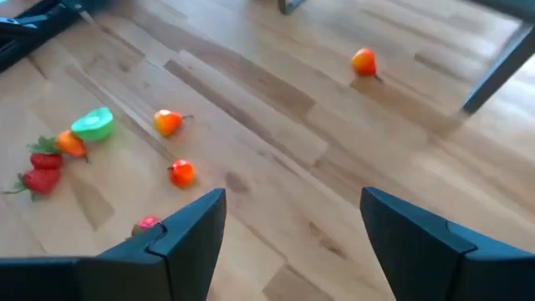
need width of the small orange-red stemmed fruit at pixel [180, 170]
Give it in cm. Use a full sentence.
In reality, the small orange-red stemmed fruit at pixel [180, 170] is 2.8 cm wide.
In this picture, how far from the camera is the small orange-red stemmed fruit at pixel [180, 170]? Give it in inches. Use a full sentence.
Looking through the camera, the small orange-red stemmed fruit at pixel [180, 170] is about 12.2 in away.
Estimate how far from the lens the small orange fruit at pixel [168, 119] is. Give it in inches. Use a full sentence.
The small orange fruit at pixel [168, 119] appears at a camera distance of 13.5 in.
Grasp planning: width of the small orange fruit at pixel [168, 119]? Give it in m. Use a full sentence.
The breadth of the small orange fruit at pixel [168, 119] is about 0.033 m.
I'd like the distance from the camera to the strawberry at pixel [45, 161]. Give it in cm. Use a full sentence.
The strawberry at pixel [45, 161] appears at a camera distance of 33.1 cm.
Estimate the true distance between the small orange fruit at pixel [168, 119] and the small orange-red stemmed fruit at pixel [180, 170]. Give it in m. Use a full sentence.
A straight line from the small orange fruit at pixel [168, 119] to the small orange-red stemmed fruit at pixel [180, 170] would be 0.075 m long.
